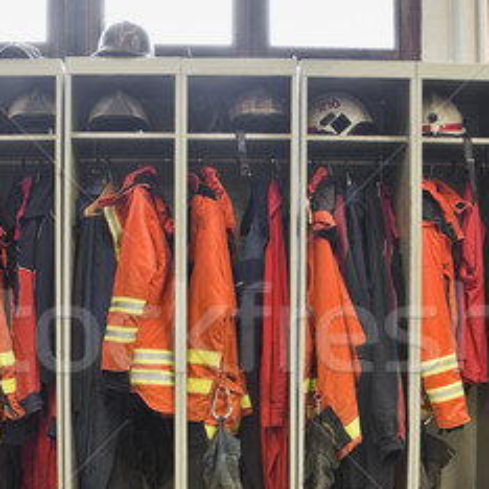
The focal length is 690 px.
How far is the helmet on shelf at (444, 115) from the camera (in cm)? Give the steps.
Edge pixels: (422, 120), (464, 120)
Real span ≈ 14.9 cm
Span in the image = 464 - 422 = 42 px
Depth = focal length · real span / span in the image = 690 · 14.9 / 42 = 244.8 cm
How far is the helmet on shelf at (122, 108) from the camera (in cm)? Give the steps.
Edge pixels: (86, 121), (150, 123)
Real span ≈ 21.3 cm
Span in the image = √((150 - 86)² + (123 - 121)²) = 64 px
Depth = focal length · real span / span in the image = 690 · 21.3 / 64 = 229.6 cm
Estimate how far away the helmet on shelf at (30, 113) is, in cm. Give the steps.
Edge pixels: (6, 112), (55, 111)
Real span ≈ 16.8 cm
Span in the image = √((55 - 6)² + (112 - 111)²) = 49 px
Depth = focal length · real span / span in the image = 690 · 16.8 / 49 = 236.6 cm
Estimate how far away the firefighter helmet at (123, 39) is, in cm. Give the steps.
Edge pixels: (94, 50), (153, 52)
Real span ≈ 20.6 cm
Span in the image = √((153 - 94)² + (52 - 50)²) = 59 px
Depth = focal length · real span / span in the image = 690 · 20.6 / 59 = 240.9 cm
